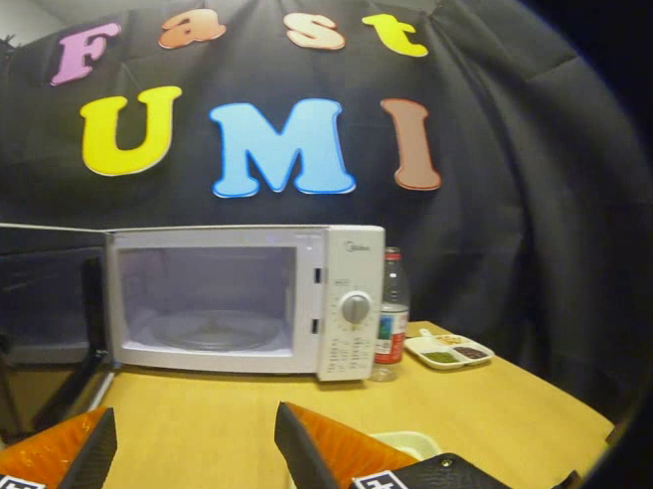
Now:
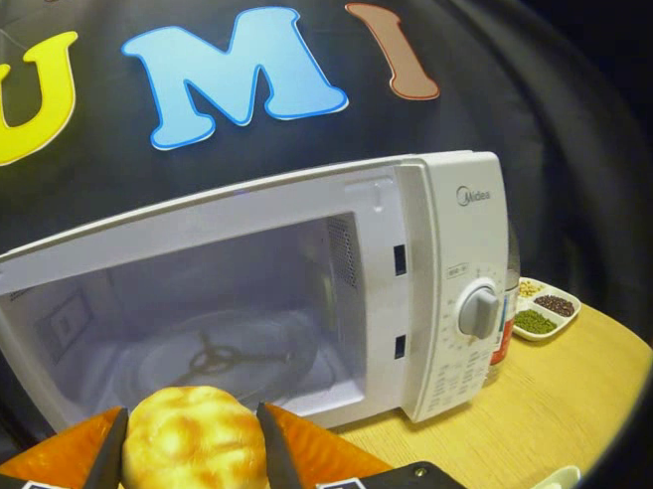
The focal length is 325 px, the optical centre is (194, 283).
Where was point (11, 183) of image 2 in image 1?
[106, 191]
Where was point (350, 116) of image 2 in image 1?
[354, 197]
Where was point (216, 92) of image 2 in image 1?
[264, 164]
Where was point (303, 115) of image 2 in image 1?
[319, 192]
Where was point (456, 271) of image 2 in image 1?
[340, 283]
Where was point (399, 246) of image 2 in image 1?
[317, 269]
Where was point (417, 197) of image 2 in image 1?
[327, 244]
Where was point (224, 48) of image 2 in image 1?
[279, 130]
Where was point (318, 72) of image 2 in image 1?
[339, 160]
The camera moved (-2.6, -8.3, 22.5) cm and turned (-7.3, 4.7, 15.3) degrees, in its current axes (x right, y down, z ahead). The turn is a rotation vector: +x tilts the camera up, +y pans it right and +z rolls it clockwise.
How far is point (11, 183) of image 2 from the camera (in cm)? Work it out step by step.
Same point in image 1: (106, 191)
Lens distortion: too large to triangulate
Depth ≈ 51.2 cm
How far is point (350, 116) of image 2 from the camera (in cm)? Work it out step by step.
Same point in image 1: (354, 197)
Lens distortion: too large to triangulate
Depth ≈ 42.9 cm
